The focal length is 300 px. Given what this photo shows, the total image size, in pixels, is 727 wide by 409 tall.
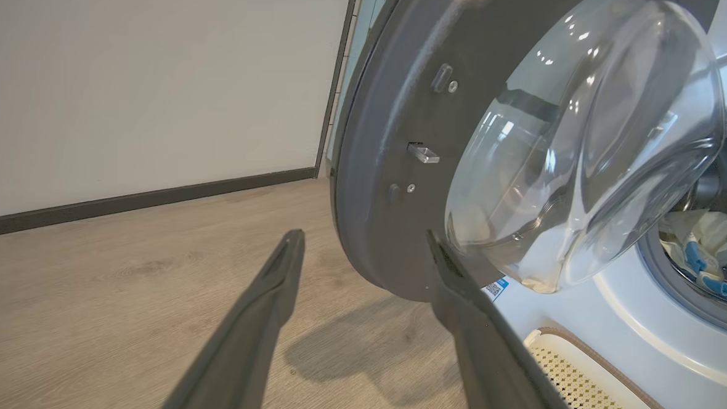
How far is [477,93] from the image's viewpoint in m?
0.19

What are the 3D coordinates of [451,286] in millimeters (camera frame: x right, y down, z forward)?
(22, 20, 74)

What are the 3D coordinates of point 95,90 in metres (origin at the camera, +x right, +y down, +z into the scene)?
(-0.571, -0.242, 0.613)

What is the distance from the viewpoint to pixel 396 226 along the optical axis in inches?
9.60

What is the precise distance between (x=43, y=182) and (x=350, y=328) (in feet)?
2.56

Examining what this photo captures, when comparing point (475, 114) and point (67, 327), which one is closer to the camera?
point (475, 114)

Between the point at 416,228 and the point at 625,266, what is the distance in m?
0.45

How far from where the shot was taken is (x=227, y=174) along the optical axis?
35.82 inches

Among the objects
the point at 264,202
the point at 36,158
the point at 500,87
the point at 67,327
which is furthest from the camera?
the point at 264,202

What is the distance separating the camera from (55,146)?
63.5 centimetres

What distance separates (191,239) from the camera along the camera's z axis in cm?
76.1

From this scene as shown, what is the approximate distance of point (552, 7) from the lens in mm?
171

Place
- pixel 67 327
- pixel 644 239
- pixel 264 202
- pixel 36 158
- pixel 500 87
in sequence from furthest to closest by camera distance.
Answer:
pixel 264 202
pixel 36 158
pixel 67 327
pixel 644 239
pixel 500 87

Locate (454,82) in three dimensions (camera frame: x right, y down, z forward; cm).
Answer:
(5.5, -7.4, 17.9)

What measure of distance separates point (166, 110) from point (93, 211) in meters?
0.34

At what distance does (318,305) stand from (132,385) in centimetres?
34.6

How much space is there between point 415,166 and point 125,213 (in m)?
0.89

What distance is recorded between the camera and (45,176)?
657 millimetres

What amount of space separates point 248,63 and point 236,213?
1.349 feet

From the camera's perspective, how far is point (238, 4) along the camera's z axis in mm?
647

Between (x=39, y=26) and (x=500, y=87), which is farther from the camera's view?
(x=39, y=26)

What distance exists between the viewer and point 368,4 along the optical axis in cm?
74.2

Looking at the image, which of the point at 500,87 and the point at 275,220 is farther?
the point at 275,220
